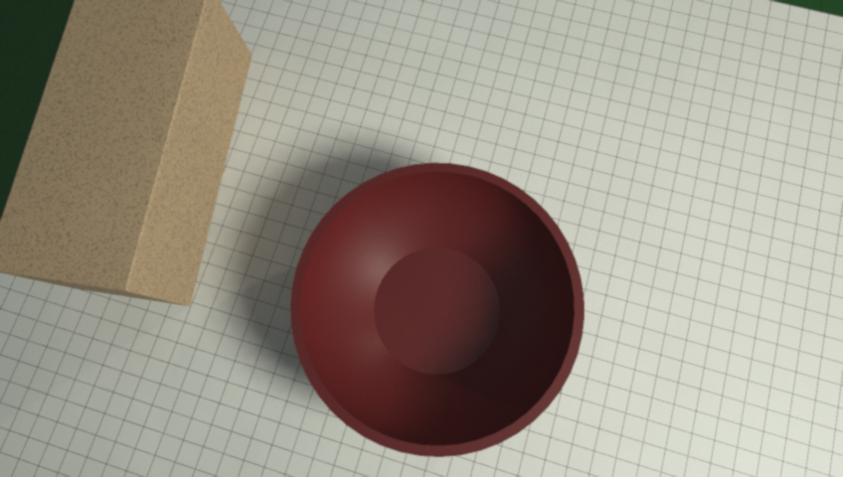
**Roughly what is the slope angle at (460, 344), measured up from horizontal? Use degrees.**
0°

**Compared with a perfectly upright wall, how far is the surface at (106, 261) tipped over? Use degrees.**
90°

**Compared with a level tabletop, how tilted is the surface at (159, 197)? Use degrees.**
90°

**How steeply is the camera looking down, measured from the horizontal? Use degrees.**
77°

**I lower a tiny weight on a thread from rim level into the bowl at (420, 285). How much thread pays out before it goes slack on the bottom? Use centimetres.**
3.8 centimeters

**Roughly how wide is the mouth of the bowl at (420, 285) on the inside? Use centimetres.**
12.4 centimeters

